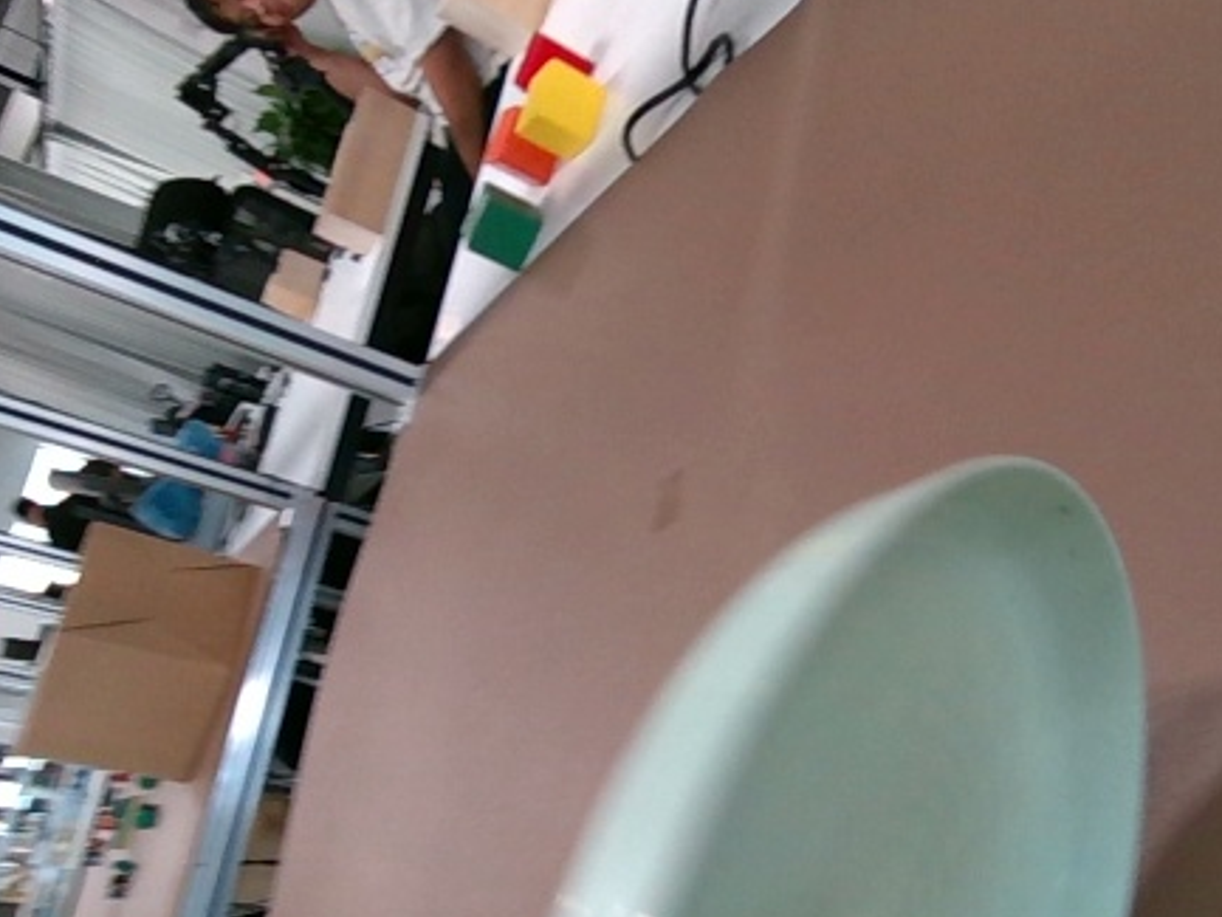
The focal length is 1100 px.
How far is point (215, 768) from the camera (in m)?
1.684
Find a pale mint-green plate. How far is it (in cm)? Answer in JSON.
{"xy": [876, 791], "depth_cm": 18.5}
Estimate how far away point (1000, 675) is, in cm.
20.2
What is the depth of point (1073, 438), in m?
0.314
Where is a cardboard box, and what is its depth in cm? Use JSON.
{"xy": [136, 684], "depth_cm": 173.3}
